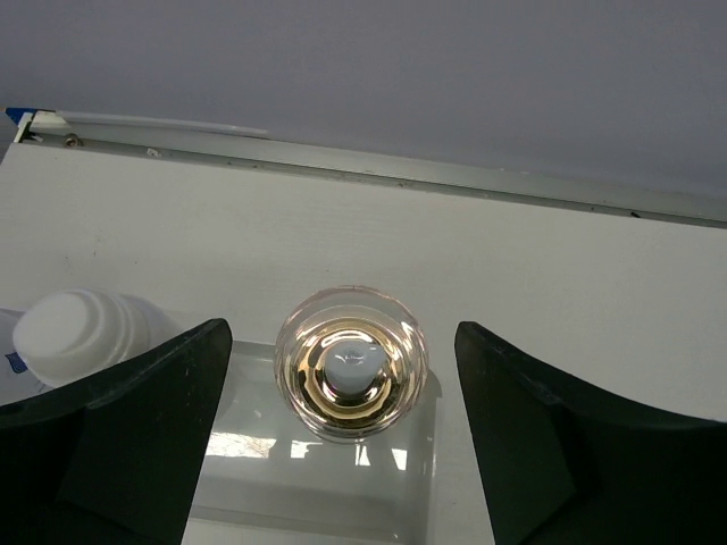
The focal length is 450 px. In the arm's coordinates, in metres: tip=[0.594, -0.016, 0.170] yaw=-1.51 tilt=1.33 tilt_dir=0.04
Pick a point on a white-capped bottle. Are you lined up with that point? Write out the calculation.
White-capped bottle: at (74, 334)
Where the gripper would land, going straight down: (342, 329)
Gap right in the picture ≈ -0.078 m
Gap up in the picture ≈ -0.009 m
Picture right, in the arm's axes = (cos(yaw), sin(yaw)) = (cos(-1.51), sin(-1.51)) = (0.061, -0.998)
Picture up, in the arm's axes = (-sin(yaw), cos(yaw)) = (0.998, 0.061)
Move = gap right × picture right + gap up × picture up = -0.078 × (0.061, -0.998) + (-0.009) × (0.998, 0.061) = (-0.014, 0.077) m
New position = tip + move = (0.594, -0.016) + (-0.014, 0.077) = (0.580, 0.061) m
Length of the move = √((-0.014)² + 0.077²) = 0.078 m
Lined up (within 0.02 m)? 0.078 ≥ 0.02, so no
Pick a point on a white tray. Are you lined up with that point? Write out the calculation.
White tray: at (319, 500)
Where the gripper would land, going straight down: (342, 329)
Gap right in the picture ≈ -0.004 m
Gap up in the picture ≈ -0.055 m
Picture right, in the arm's axes = (cos(yaw), sin(yaw)) = (cos(-1.51), sin(-1.51)) = (0.061, -0.998)
Picture up, in the arm's axes = (-sin(yaw), cos(yaw)) = (0.998, 0.061)
Move = gap right × picture right + gap up × picture up = -0.004 × (0.061, -0.998) + (-0.055) × (0.998, 0.061) = (-0.055, 0.001) m
New position = tip + move = (0.594, -0.016) + (-0.055, 0.001) = (0.539, -0.015) m
Length of the move = √((-0.055)² + 0.001²) = 0.055 m
Lined up (within 0.02 m)? 0.055 ≥ 0.02, so no
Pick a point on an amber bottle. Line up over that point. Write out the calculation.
Amber bottle: at (350, 363)
Where the gripper would land, going straight down: (342, 329)
Gap right in the picture ≈ 0.002 m
Gap up in the picture ≈ -0.015 m
Picture right, in the arm's axes = (cos(yaw), sin(yaw)) = (cos(-1.51), sin(-1.51)) = (0.061, -0.998)
Picture up, in the arm's axes = (-sin(yaw), cos(yaw)) = (0.998, 0.061)
Move = gap right × picture right + gap up × picture up = 0.002 × (0.061, -0.998) + (-0.015) × (0.998, 0.061) = (-0.015, -0.003) m
New position = tip + move = (0.594, -0.016) + (-0.015, -0.003) = (0.579, -0.019) m
Length of the move = √((-0.015)² + (-0.003)²) = 0.015 m
Lined up already (within 0.02 m)? 0.015 < 0.02, so yes
